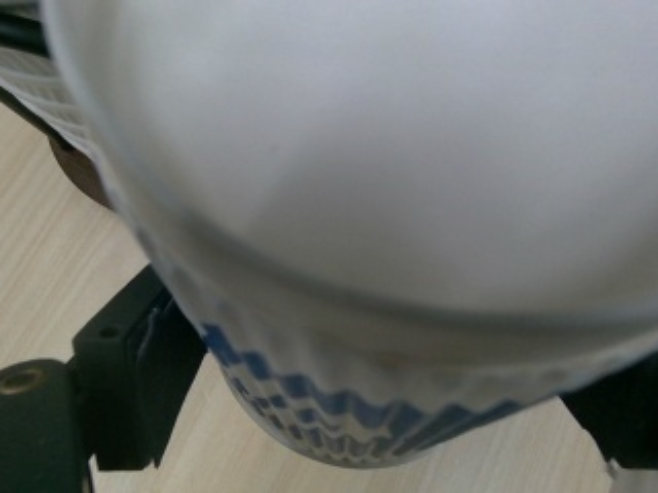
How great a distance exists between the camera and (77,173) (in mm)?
201

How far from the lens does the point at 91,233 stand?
206 mm

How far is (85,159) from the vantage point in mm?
201

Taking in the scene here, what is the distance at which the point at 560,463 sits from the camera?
21.1cm

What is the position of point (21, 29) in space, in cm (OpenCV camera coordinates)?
(-5.9, -4.2, 8.4)

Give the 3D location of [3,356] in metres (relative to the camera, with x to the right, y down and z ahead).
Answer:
(-0.144, 0.049, 0.193)

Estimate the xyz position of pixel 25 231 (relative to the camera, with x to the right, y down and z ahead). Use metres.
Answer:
(-0.141, -0.007, 0.203)

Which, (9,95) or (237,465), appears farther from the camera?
(237,465)

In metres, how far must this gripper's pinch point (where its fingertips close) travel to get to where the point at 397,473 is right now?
0.134

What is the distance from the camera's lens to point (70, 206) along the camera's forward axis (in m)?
0.207

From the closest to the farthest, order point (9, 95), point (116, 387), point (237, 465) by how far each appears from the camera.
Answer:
point (116, 387), point (9, 95), point (237, 465)

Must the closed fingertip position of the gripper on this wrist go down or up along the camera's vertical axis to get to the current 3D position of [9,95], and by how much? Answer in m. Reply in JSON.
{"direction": "up", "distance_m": 0.058}

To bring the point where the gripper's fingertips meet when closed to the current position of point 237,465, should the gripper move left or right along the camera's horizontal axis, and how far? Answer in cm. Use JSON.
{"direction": "left", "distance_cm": 4.8}

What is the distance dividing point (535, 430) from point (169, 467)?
0.557 ft

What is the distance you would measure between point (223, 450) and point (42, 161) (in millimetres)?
160

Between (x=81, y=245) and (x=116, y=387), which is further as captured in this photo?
(x=81, y=245)

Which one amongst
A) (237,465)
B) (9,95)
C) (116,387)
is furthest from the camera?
(237,465)

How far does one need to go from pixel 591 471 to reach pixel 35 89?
0.271 m

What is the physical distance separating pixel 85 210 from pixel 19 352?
0.069 meters

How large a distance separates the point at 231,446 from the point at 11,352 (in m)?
0.106

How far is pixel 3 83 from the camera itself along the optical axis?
4.90 inches

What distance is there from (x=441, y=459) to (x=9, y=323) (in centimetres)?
20.5

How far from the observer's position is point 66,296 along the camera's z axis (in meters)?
0.200

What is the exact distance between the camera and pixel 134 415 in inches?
2.45

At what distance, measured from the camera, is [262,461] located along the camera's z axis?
0.197 meters

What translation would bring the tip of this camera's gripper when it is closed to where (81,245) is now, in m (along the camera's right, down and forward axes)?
(-0.123, -0.008, 0.091)
